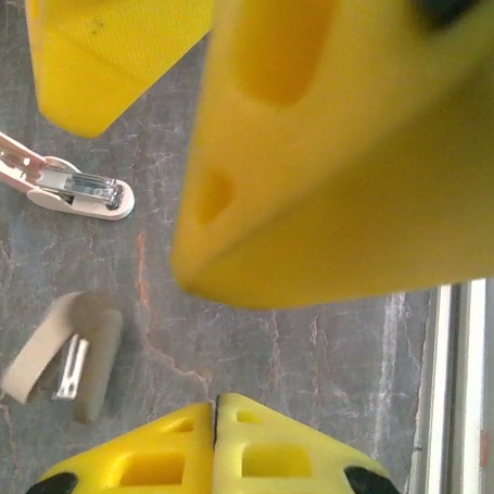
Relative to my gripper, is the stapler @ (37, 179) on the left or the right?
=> Left, I think.
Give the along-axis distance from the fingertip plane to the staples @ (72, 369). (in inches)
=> About 4.0 in along the axis.
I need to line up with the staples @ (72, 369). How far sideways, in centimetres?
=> 7.6 cm left or so.
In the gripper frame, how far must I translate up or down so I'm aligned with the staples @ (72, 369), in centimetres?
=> It's 7.2 cm down in the gripper's frame.
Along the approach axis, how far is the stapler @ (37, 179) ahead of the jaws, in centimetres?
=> 19.9 cm more.
